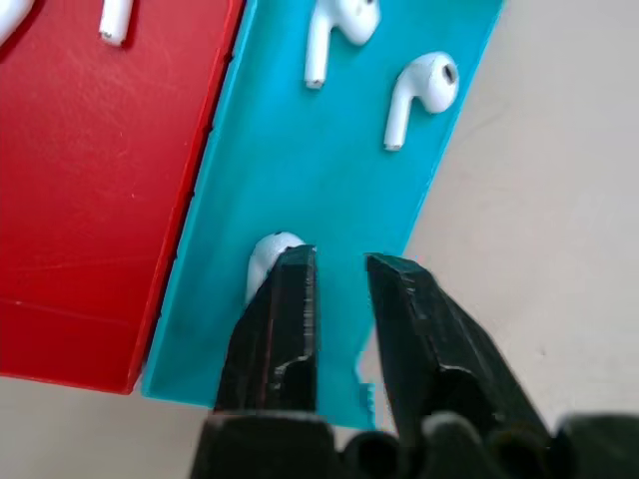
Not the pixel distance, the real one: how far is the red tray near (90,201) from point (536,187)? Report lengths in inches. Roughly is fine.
6 inches.
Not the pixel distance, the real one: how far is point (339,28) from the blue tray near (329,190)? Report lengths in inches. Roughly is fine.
2 inches.
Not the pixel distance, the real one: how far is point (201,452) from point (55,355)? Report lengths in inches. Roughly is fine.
3 inches.
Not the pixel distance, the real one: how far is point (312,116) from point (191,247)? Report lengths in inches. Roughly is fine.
2 inches.
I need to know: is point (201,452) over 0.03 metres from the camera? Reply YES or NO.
YES.
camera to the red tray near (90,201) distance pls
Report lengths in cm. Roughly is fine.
12 centimetres.
